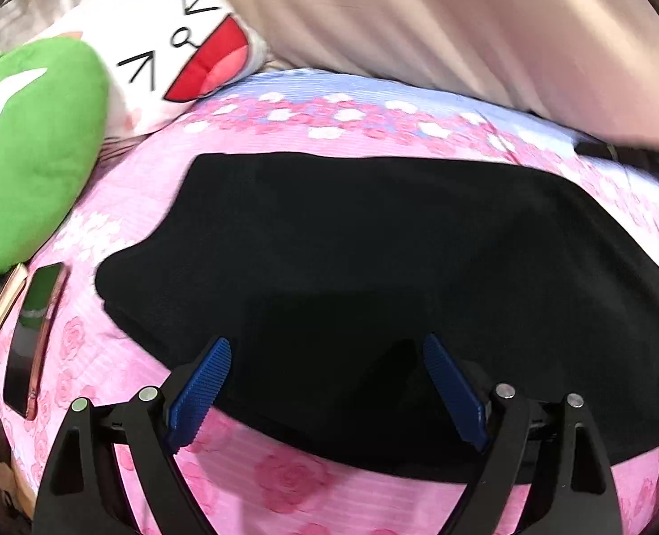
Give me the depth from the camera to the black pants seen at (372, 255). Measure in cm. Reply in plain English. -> About 15.5 cm from the camera.
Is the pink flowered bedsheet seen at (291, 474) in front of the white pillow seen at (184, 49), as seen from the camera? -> Yes.
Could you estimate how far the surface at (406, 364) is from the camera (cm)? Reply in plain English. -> I'd estimate 12.4 cm.
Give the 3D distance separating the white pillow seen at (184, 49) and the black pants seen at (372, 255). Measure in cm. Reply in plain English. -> I get 41.7 cm.
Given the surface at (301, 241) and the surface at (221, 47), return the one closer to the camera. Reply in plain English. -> Going with the surface at (301, 241).
